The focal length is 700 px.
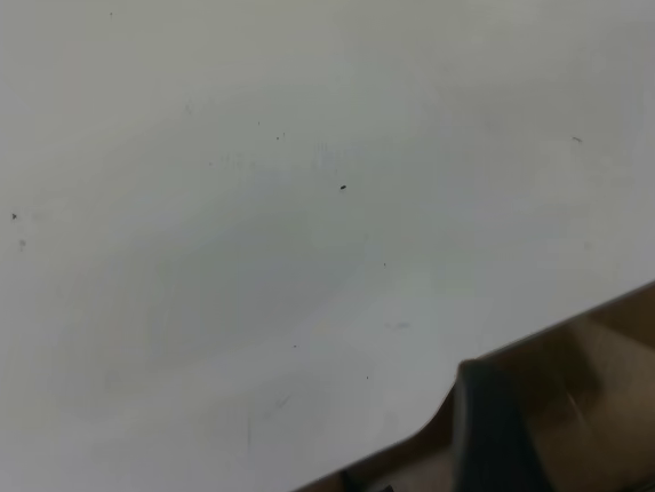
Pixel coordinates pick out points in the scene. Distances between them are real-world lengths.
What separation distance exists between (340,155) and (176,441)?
0.20 meters

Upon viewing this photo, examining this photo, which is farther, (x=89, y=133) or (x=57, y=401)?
(x=89, y=133)

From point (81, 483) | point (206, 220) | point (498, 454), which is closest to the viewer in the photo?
point (498, 454)

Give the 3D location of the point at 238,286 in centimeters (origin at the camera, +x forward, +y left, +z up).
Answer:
(43.5, 5.5, -2.5)

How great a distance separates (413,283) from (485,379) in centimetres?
32.0

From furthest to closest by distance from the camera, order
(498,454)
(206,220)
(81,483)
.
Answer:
(206,220) → (81,483) → (498,454)

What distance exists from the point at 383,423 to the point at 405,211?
133 mm

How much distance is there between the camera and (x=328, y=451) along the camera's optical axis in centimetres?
40.3

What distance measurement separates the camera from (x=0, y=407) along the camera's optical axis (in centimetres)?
41.7

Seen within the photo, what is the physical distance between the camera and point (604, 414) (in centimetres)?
132.7

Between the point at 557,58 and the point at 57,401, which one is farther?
the point at 557,58

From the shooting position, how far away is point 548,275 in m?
0.43

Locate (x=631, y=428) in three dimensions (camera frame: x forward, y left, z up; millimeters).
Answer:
(1319, -571, -343)

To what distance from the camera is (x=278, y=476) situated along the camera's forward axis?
0.40 m

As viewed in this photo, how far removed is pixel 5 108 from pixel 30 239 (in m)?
0.10

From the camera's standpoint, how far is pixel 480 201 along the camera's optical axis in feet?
1.47

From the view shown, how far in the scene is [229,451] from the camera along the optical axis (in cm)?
40.5

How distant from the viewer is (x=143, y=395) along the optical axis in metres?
0.42

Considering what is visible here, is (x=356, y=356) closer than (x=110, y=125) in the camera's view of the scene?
Yes

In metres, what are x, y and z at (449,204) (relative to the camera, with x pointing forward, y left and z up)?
(0.447, -0.078, 0.027)

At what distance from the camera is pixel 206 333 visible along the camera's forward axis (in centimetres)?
42.7

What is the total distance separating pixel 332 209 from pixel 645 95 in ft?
0.73

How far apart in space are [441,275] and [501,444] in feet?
1.12
